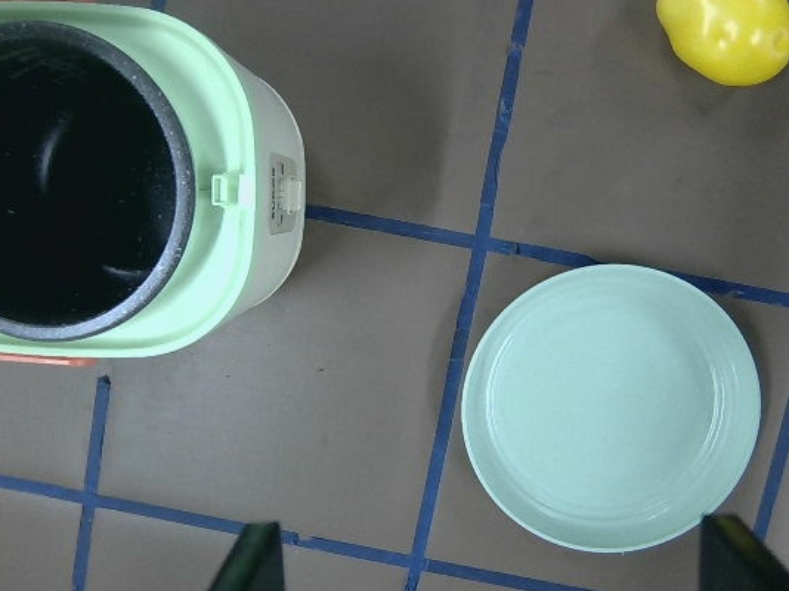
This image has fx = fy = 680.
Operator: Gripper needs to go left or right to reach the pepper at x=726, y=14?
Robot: right
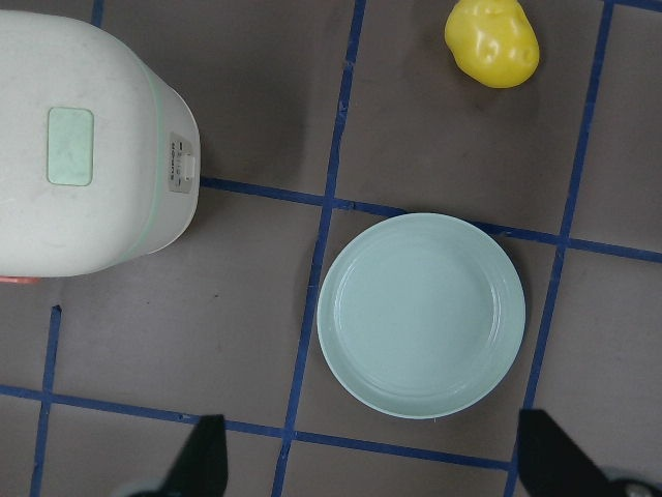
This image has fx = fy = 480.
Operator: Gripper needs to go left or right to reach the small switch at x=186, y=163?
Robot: left
